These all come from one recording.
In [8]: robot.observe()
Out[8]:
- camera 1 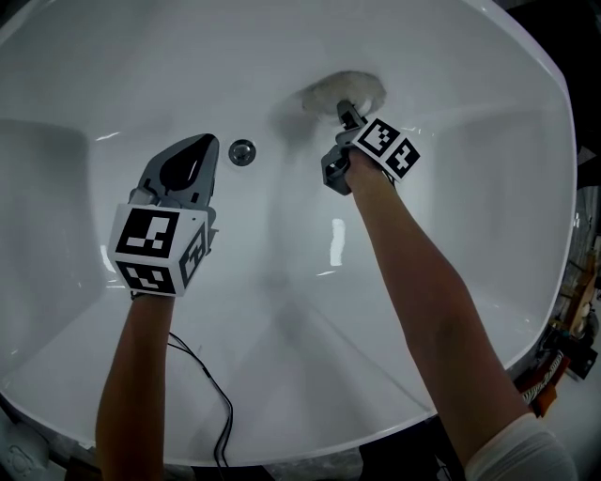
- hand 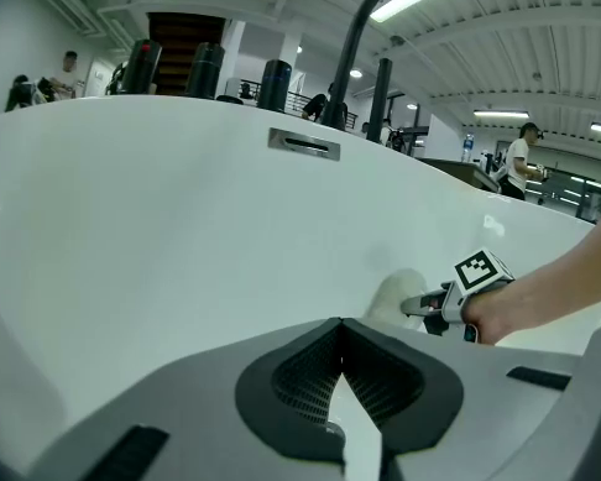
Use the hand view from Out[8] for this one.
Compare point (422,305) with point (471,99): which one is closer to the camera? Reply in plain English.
Of point (471,99) and point (422,305), the one nearer the lens is point (422,305).

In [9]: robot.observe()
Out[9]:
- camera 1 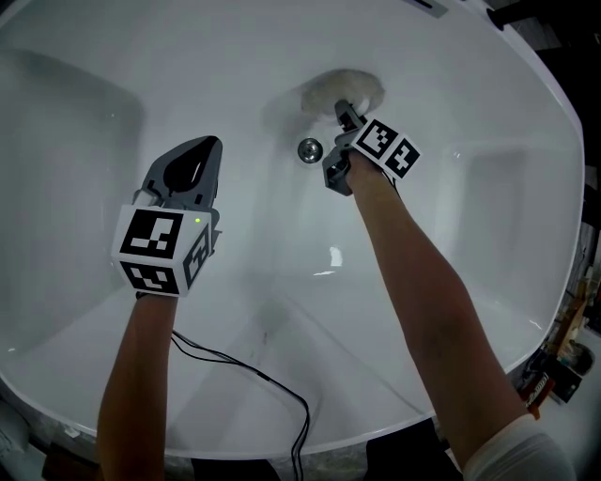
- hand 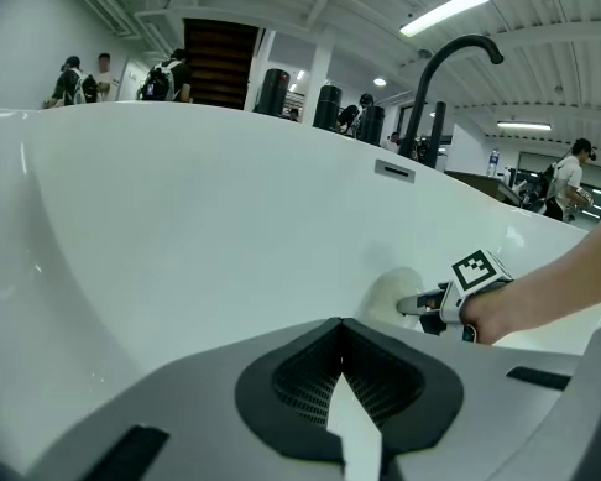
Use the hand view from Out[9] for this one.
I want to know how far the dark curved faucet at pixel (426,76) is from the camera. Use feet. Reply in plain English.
The dark curved faucet at pixel (426,76) appears at a camera distance of 0.9 feet.

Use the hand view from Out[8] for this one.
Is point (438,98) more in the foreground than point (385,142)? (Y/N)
N

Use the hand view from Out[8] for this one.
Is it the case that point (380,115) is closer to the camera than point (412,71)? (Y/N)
Y

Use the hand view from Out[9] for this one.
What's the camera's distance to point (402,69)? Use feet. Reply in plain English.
Point (402,69) sits 7.4 feet from the camera.

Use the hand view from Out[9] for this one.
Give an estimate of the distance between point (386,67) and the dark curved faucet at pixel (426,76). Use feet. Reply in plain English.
The 3D distance between point (386,67) and the dark curved faucet at pixel (426,76) comes to 11.3 feet.

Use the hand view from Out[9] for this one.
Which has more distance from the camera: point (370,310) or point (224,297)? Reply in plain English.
For point (224,297) versus point (370,310), the deeper object is point (370,310).

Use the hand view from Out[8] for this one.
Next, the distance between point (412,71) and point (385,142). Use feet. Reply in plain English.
Taking depth into account, point (412,71) and point (385,142) are 6.2 feet apart.

